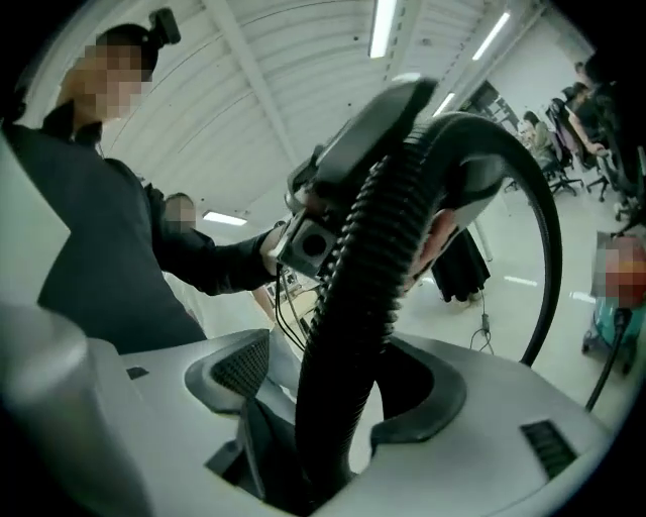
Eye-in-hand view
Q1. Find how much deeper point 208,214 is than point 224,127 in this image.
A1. 0.79 m

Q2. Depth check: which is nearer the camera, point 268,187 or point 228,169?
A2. Point 228,169

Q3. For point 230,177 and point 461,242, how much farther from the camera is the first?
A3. 1.35 m

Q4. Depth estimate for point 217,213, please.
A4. 2.29 m

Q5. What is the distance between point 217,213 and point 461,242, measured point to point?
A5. 3.18 m

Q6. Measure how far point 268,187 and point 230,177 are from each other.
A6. 1.04 m

